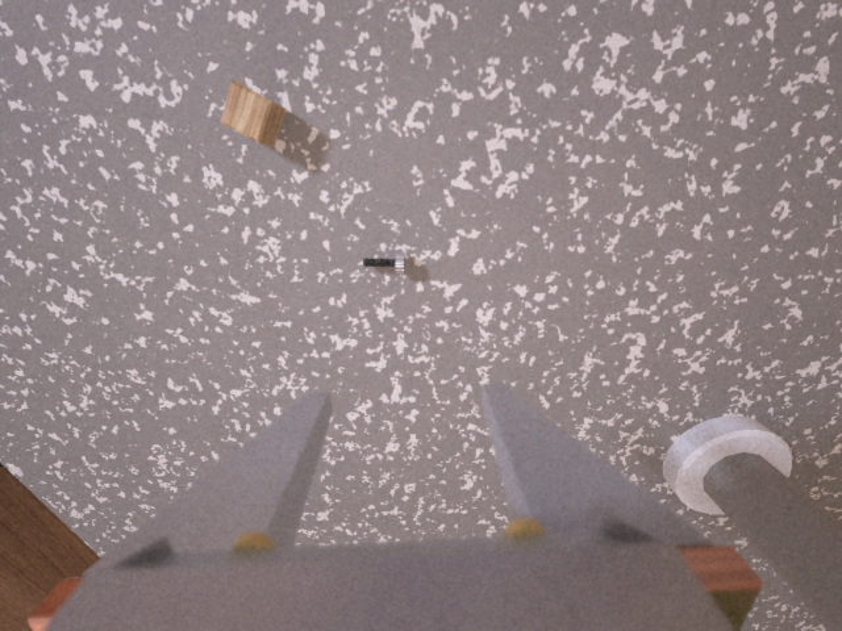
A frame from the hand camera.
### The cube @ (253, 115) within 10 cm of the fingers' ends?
No.

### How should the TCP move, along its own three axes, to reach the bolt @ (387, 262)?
Head 1.5 cm left, 0.7 cm up and 14.1 cm forward.

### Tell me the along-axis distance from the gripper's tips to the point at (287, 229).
Roughly 15.3 cm ahead of the tips.

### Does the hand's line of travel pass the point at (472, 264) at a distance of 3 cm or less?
No.

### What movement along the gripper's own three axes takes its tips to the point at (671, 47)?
You'd move 14.7 cm right, 12.6 cm up and 14.8 cm forward.

